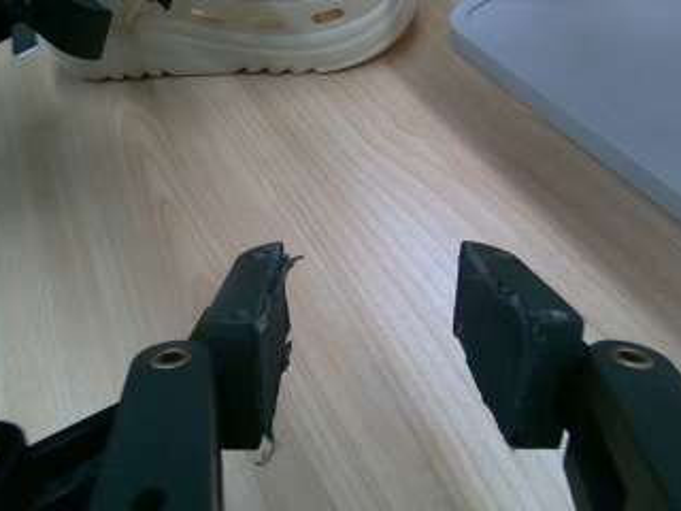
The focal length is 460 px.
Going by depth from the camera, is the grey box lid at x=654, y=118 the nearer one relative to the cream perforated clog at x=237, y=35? Yes.
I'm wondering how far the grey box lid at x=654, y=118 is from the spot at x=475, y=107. Approximately 79 millimetres.
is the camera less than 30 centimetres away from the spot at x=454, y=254 Yes.
